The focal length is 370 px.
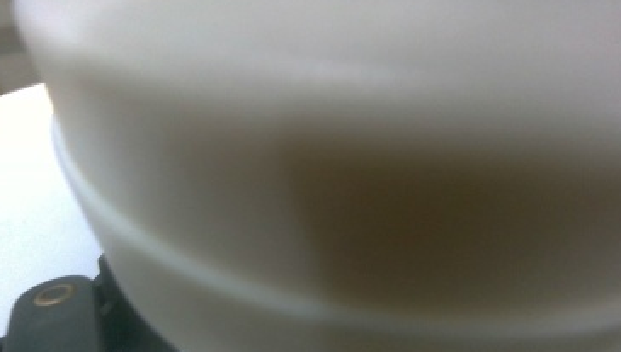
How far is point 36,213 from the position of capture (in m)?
0.169

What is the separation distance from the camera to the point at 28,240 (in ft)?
0.514

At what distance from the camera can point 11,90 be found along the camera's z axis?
3.738 ft

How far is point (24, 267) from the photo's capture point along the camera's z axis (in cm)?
14.6

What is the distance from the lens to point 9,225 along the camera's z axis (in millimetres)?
163

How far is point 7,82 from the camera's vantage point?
1.125 m

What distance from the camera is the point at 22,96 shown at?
29.2 cm

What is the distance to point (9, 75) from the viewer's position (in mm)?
1122

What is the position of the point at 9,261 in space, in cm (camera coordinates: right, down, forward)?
(-12.2, 3.4, 14.8)

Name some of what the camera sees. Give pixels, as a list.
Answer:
- white round plastic container (359,189)

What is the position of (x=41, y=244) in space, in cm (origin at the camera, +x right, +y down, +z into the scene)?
(-11.4, 2.9, 15.5)
